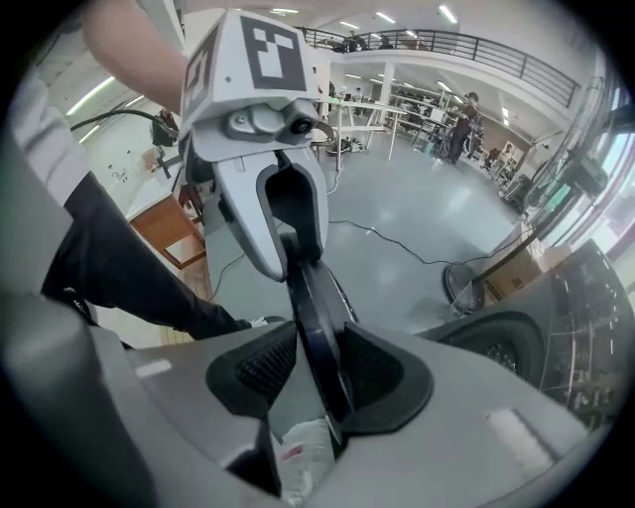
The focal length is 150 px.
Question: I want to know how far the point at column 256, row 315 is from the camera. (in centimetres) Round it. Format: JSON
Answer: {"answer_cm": 71}

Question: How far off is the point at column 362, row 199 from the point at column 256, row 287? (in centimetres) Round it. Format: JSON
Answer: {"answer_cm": 116}

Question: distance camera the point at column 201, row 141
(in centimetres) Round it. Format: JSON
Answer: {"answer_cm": 7}

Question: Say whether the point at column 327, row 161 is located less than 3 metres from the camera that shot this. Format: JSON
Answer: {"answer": true}

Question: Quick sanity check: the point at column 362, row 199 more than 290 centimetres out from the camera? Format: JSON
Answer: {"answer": false}

